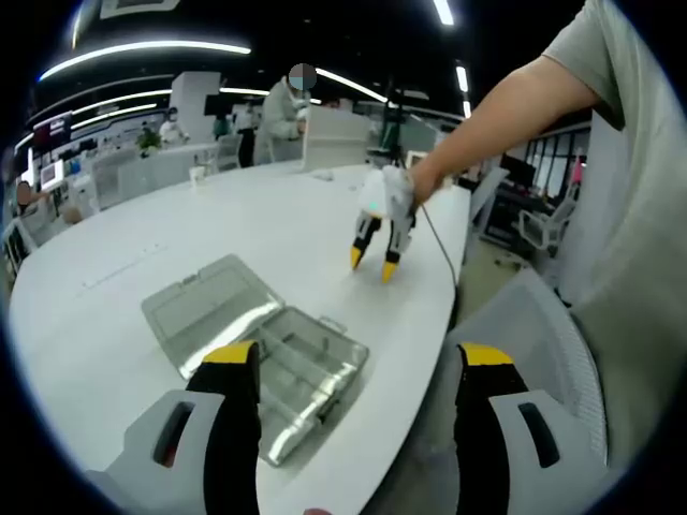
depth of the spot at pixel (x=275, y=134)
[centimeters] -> The distance between the lens and the spot at pixel (x=275, y=134) is 126.4cm.
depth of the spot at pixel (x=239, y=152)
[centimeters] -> The distance between the lens and the spot at pixel (x=239, y=152) is 270.0cm.
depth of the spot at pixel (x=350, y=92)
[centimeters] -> The distance between the lens and the spot at pixel (x=350, y=92) is 447.6cm.
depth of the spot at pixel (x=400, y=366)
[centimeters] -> The distance between the lens and the spot at pixel (x=400, y=366) is 26.5cm.
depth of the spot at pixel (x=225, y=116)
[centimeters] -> The distance between the lens and the spot at pixel (x=225, y=116) is 270.0cm.
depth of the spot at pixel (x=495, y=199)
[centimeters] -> The distance between the lens and the spot at pixel (x=495, y=199) is 249.3cm.
